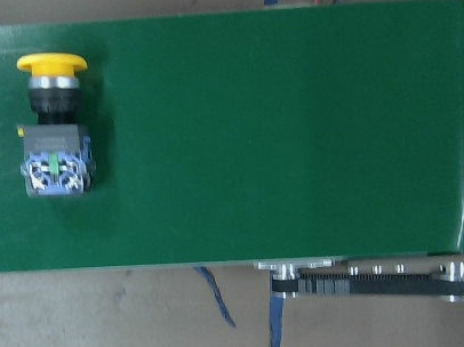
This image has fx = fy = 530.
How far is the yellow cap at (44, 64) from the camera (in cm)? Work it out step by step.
Physical size: about 4.0 cm
Opposite edges: (17, 64), (86, 64)
Size in the image = 86 - 17 = 69 px
Distance from the camera = focal length * physical size / size in the image = 530 * 4.0 / 69 = 30.7 cm
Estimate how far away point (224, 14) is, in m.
0.316
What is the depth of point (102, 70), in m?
0.325
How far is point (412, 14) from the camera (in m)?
0.313
